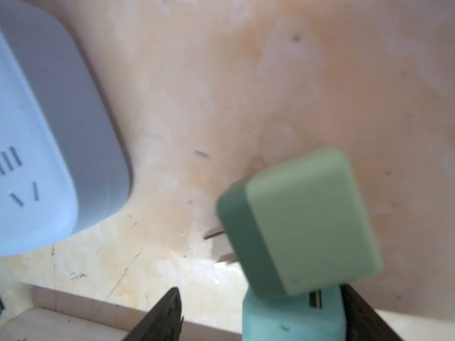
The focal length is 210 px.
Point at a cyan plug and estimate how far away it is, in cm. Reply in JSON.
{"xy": [292, 332], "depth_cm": 7.3}
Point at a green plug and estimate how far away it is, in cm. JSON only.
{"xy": [303, 222], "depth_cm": 6.4}
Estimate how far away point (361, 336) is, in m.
0.074
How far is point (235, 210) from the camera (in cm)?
6.9
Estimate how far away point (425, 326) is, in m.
0.090
